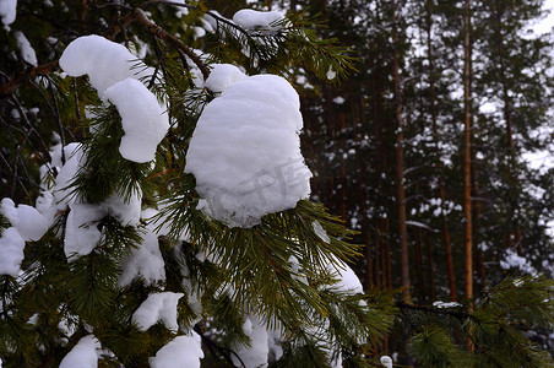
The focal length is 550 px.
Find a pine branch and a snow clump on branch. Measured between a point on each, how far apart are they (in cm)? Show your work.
Pine branch: pixel (434, 310), depth ≈ 154.9 cm
Snow clump on branch: pixel (249, 150), depth ≈ 85.1 cm
Offset across the image ≈ 64.1 cm
Depth offset = 154.9 − 85.1 = 69.8 cm
Total distance = √(offset across the image² + depth offset²) = √(64.1² + 69.8²) = 94.8 cm
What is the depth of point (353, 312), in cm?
131.6
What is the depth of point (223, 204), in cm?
83.9
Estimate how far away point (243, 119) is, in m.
0.877
